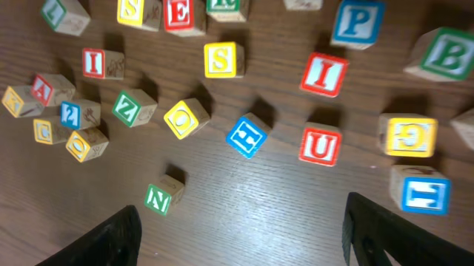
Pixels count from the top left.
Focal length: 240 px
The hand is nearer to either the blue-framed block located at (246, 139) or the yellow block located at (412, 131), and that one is the blue-framed block.
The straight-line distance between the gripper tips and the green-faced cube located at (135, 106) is 19.8 centimeters.
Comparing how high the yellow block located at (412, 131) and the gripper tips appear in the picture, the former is higher.
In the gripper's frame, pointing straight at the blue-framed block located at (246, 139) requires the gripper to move down.
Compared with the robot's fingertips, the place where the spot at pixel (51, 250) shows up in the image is lower.
